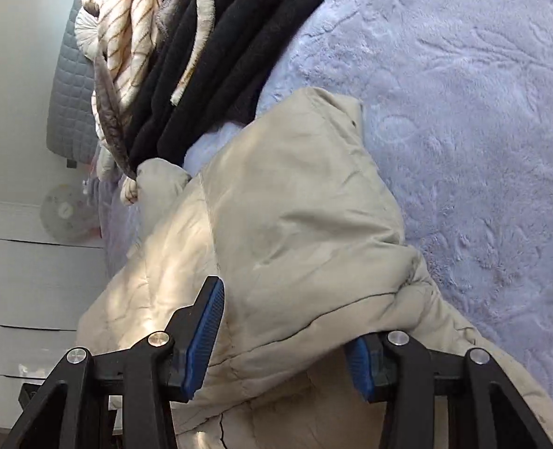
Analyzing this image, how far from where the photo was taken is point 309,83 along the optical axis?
0.195m

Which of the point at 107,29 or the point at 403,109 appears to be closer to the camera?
the point at 403,109

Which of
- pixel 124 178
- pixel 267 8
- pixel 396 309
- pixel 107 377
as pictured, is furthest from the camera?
pixel 124 178

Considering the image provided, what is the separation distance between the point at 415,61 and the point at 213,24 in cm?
20.5

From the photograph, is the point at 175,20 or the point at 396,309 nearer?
the point at 396,309

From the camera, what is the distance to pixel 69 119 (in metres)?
1.270

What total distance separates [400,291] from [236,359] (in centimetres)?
7.6

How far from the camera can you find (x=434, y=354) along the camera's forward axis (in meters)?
0.073

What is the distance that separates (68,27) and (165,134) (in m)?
1.369

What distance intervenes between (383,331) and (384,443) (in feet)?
0.136

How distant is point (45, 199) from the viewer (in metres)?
1.657

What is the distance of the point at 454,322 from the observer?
9.4 centimetres

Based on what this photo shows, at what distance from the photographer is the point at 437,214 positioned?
12.5 cm

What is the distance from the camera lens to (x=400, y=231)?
0.106 m

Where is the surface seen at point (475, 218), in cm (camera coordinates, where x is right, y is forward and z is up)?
(9.0, 10.9, 0.2)

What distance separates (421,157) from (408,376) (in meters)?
0.108

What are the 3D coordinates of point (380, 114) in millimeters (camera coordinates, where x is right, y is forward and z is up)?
(60, 150, 63)

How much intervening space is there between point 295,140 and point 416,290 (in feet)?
0.291

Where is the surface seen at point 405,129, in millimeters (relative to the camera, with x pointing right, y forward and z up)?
(69, 137, 50)

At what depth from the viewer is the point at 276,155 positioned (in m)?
0.141

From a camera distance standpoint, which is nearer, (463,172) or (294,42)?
(463,172)

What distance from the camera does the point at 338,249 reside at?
0.347ft

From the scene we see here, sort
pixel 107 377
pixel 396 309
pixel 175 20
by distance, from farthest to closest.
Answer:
pixel 175 20
pixel 396 309
pixel 107 377
